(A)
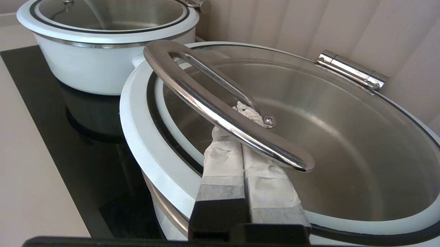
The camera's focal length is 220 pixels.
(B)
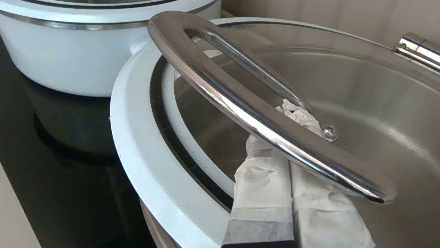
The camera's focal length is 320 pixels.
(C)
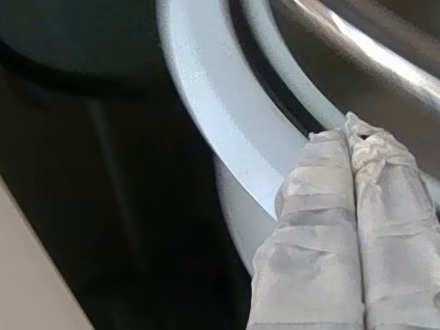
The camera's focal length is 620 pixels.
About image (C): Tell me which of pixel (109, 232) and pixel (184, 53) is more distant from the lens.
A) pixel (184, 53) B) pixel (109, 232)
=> B
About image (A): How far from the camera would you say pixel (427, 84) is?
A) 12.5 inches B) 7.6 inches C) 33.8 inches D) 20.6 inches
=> A
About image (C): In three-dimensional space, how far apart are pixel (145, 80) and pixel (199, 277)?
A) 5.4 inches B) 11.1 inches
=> A
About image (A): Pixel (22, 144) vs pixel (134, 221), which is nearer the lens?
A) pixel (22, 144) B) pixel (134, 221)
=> B
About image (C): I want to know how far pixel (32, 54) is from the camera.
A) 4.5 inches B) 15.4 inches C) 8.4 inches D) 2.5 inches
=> B
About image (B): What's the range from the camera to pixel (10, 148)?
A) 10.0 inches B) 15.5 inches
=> B
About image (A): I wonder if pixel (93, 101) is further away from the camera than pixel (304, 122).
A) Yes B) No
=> A
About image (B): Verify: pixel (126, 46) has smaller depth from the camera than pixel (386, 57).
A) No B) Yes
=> A
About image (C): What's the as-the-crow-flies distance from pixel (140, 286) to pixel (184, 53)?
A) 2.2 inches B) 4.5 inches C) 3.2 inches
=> B
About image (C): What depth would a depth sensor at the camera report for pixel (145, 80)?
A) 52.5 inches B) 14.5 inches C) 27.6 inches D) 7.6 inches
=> B
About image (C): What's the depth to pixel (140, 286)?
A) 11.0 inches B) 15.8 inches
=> A
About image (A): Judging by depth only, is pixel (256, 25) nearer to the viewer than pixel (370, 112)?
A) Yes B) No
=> B
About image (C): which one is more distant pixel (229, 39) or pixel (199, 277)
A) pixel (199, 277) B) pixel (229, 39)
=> A
